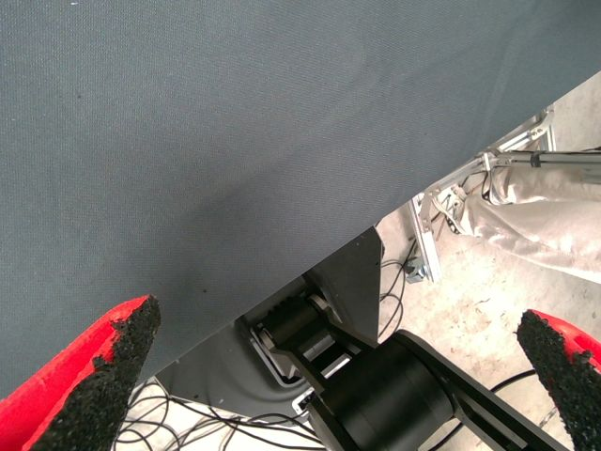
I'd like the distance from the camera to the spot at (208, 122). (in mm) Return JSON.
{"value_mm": 169}

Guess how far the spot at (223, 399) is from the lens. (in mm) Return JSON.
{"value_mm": 848}

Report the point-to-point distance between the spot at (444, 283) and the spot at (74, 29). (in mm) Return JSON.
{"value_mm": 1499}

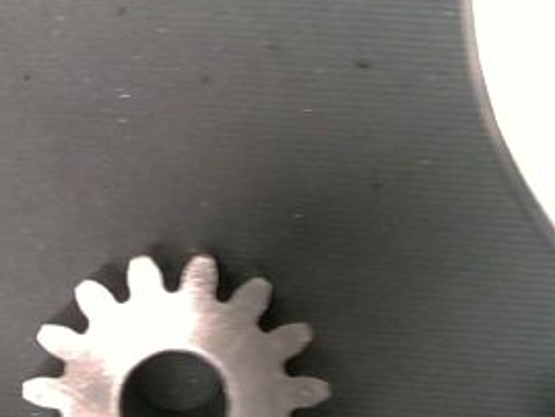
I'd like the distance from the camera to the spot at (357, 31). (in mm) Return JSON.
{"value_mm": 133}

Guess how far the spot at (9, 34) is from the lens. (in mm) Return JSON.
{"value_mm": 127}

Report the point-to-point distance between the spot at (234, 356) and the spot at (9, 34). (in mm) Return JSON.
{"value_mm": 64}

